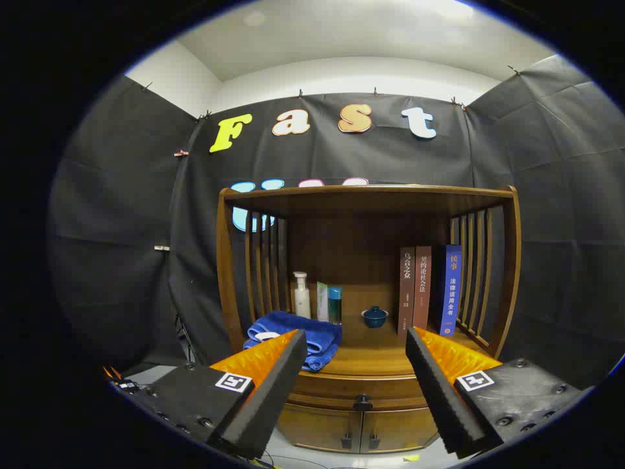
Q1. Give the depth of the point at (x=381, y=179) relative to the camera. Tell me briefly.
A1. The distance from the camera to the point at (x=381, y=179) is 100.0 cm.

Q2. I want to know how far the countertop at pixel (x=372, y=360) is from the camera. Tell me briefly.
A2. Relative to the camera, the countertop at pixel (x=372, y=360) sits at a depth of 35.5 cm.

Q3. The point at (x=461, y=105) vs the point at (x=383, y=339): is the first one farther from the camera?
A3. yes

